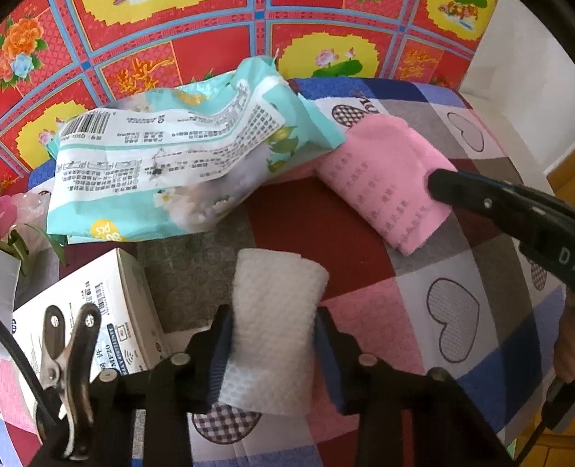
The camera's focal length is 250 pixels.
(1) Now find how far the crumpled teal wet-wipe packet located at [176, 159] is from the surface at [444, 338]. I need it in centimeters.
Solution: Around 18.7 cm.
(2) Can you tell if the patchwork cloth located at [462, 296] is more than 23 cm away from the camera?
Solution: no
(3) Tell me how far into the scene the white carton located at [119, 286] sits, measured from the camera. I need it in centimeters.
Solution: Roughly 9.0 cm.
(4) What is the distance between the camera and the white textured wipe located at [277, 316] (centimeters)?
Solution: Its depth is about 10.4 cm.
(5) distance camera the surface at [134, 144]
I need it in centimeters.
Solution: 12.4 cm.
